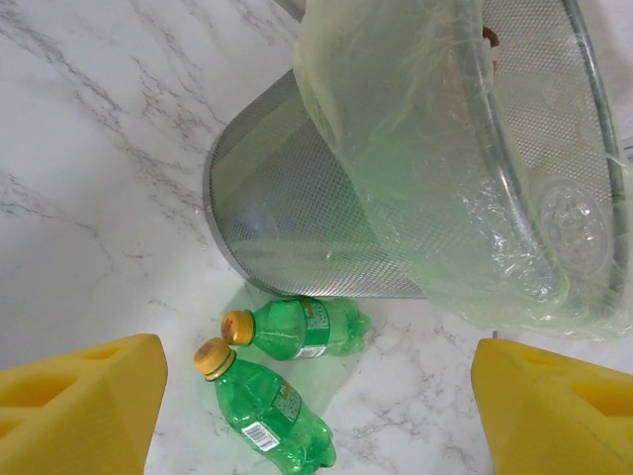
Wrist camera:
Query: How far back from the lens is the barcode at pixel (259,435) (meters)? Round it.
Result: 0.32 meters.
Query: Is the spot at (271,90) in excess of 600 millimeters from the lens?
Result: No.
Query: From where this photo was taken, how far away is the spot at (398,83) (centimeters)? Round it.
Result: 17 centimeters.
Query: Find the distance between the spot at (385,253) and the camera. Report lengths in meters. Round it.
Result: 0.24 meters.
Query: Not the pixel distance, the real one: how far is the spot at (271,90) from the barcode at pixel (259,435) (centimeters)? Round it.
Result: 28 centimeters.
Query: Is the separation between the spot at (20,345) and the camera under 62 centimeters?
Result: Yes.
